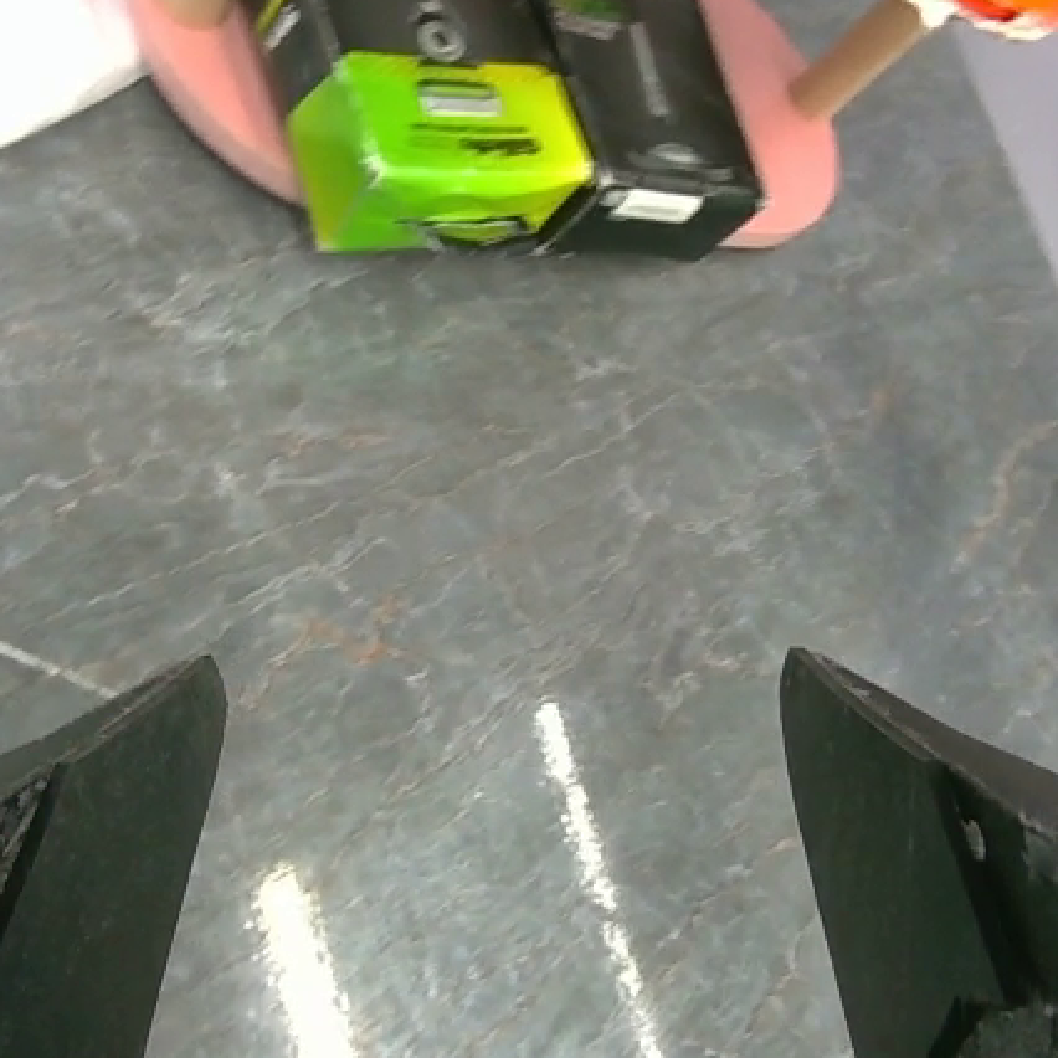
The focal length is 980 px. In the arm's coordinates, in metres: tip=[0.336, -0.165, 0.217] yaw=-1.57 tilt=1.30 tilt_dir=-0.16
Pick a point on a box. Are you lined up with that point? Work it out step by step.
Box: pixel (433, 132)
Spot straight below the gripper: (203, 819)
Gap right in the image ≈ 0.036 m
Gap up in the image ≈ 0.231 m
Image right, in the arm's axes = (cos(yaw), sin(yaw)) = (cos(-1.57), sin(-1.57)) = (0.001, -1.000)
Image up, in the arm's axes = (-sin(yaw), cos(yaw)) = (1.000, 0.001)
Move = gap right · image right + gap up · image up = 0.036 · (0.001, -1.000) + 0.231 · (1.000, 0.001) = (0.231, -0.036) m
Target = tip + move = (0.336, -0.165) + (0.231, -0.036) = (0.567, -0.201) m
Distance to move = √(0.231² + (-0.036)²) = 0.234 m
Lined up (within 0.02 m)? 0.234 ≥ 0.02, so no
